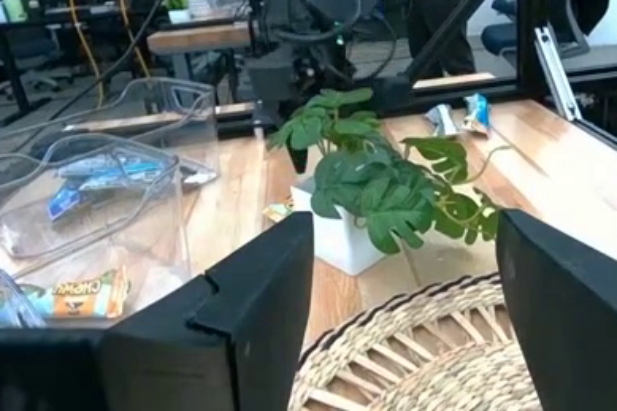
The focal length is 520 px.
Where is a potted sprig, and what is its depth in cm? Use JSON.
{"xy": [381, 197], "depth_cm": 33.3}
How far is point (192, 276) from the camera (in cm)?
42.8
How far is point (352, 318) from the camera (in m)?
0.362
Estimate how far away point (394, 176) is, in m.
0.342
